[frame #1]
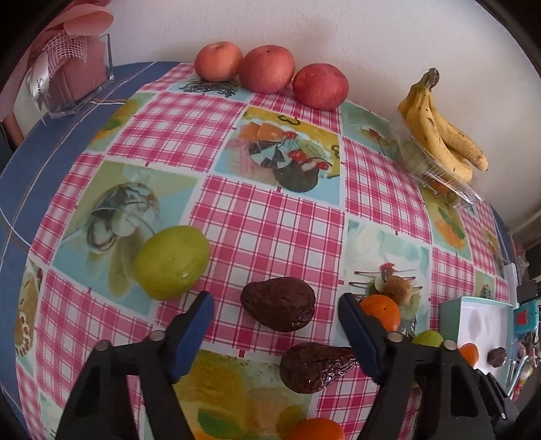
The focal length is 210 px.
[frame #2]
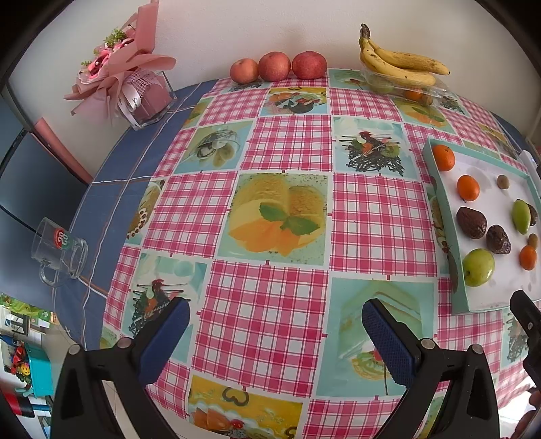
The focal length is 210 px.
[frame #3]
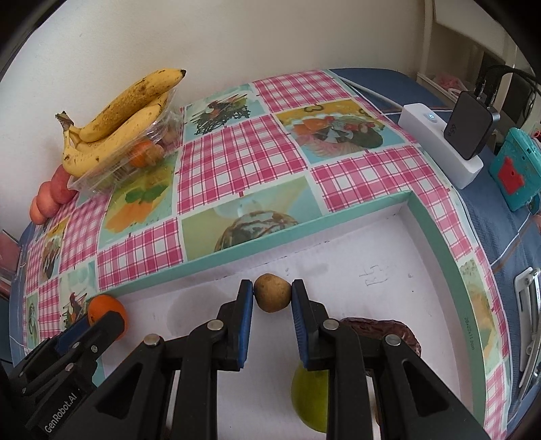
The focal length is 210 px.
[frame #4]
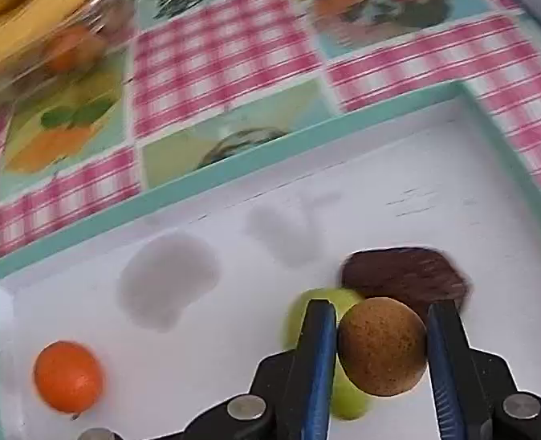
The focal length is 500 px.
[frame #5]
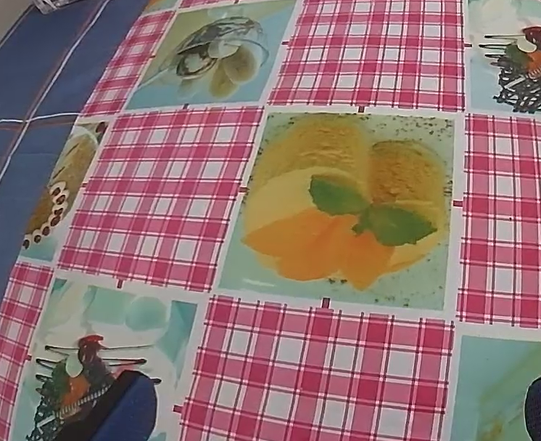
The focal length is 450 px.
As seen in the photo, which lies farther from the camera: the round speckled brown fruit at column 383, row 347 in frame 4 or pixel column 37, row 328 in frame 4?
pixel column 37, row 328 in frame 4
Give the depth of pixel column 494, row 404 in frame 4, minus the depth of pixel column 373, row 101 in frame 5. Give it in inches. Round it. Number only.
-7
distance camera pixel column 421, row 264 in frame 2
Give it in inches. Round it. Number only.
7
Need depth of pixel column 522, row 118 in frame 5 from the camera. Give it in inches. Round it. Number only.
9
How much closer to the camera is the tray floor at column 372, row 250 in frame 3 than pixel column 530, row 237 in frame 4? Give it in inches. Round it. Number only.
3
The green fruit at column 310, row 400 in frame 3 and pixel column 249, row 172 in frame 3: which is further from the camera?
pixel column 249, row 172 in frame 3
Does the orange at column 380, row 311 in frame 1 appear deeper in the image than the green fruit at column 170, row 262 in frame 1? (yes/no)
yes
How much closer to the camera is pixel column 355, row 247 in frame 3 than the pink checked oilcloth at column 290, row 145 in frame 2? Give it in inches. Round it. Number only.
5
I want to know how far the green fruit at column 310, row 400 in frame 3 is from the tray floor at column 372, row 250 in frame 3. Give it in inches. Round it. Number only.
4
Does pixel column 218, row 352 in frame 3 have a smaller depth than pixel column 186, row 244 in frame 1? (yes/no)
yes
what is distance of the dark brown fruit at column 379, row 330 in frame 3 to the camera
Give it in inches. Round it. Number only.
4
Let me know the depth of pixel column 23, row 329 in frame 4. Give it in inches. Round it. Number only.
10
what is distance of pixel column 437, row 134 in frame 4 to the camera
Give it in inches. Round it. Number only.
9
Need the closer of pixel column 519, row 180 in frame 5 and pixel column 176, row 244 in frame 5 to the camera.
pixel column 519, row 180 in frame 5
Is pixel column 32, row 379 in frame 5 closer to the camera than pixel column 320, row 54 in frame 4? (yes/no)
yes
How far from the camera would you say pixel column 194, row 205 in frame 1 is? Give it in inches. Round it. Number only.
6
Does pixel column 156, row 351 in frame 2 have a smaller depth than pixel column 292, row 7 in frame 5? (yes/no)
yes
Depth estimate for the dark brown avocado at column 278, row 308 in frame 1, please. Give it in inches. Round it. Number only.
4
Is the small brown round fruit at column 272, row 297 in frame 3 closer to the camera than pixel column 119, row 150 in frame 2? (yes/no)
yes
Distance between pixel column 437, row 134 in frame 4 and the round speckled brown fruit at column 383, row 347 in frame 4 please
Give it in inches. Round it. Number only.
6
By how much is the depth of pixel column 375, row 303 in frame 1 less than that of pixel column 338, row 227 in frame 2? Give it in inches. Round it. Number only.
3
